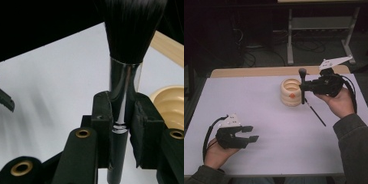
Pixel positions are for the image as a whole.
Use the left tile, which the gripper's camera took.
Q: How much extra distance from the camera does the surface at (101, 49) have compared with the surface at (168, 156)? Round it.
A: about 0.45 meters
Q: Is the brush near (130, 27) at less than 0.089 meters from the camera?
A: yes
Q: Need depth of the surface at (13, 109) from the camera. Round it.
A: about 0.30 meters
